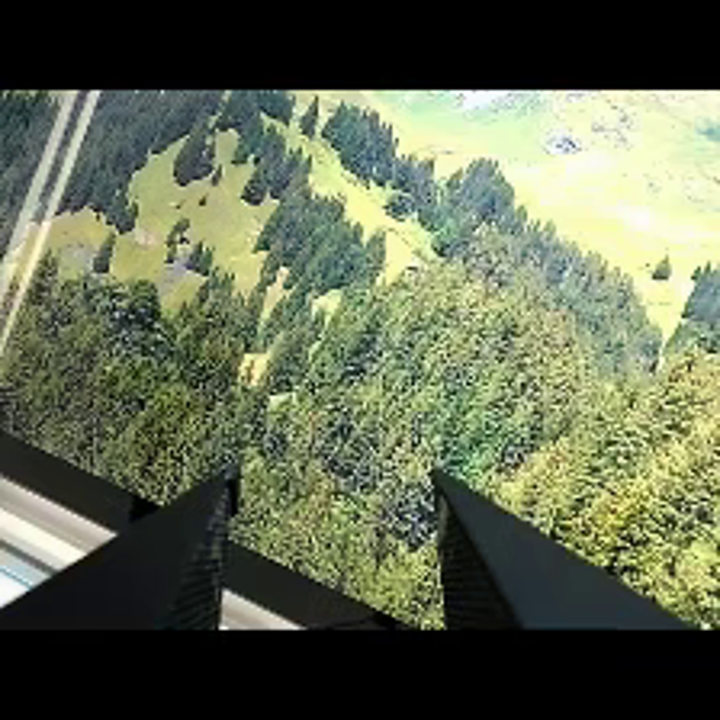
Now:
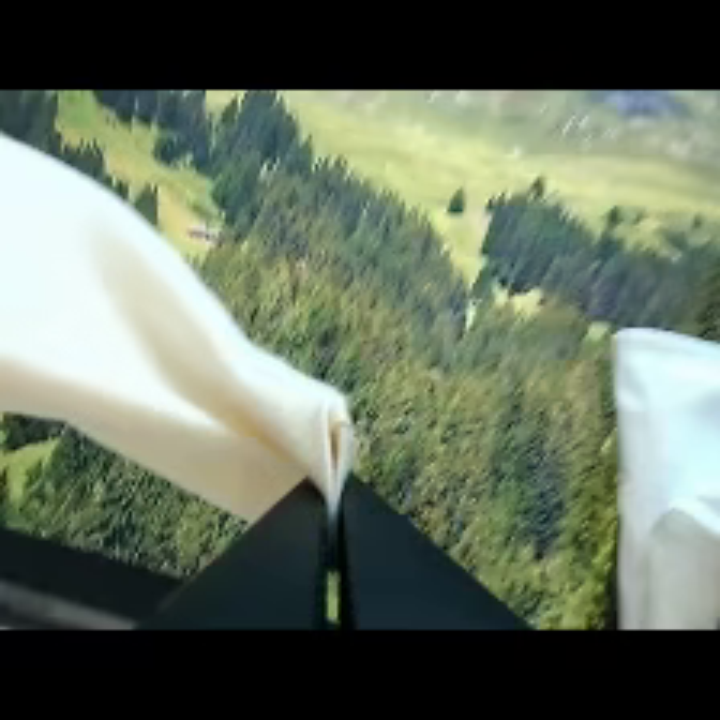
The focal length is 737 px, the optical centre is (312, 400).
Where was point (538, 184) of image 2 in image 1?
out of view
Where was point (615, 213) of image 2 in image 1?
out of view
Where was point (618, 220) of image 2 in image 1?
out of view
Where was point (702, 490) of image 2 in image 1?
out of view
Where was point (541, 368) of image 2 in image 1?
out of view
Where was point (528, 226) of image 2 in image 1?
out of view
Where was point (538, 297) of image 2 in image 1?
out of view
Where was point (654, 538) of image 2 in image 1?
out of view
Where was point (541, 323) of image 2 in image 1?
out of view
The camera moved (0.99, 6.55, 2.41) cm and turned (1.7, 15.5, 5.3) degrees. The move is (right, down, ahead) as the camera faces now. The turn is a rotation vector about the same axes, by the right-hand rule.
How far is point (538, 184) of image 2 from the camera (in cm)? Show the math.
In image 1: out of view, so can't triangulate
Depth by eye ≈ 54.7 cm
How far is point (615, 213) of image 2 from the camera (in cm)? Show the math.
In image 1: out of view, so can't triangulate
Depth by eye ≈ 53.9 cm
